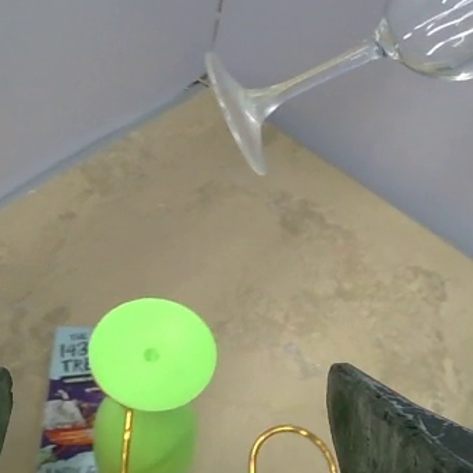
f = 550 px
### Scanning the photo bottom row first and moving up, which gets encountered earlier, the disc near [151, 350] or the book near [67, 466]?
The book

### Is the claim 'the disc near [151, 350] is nearer the camera than the book near [67, 466]' false?
No

### A rope from the camera is just long enough to reach the book near [67, 466]. Would it reach the disc near [151, 350] too?
Yes

### In the image, which direction should the book near [67, 466] be nudged to increase its distance from the disc near [151, 350], left or right?
Left

### Should the camera swing right or left to carry the book near [67, 466] away from the centre of the view?
Right

### Would shoving the disc near [151, 350] rightward bring it closer to the middle of the picture?
Yes

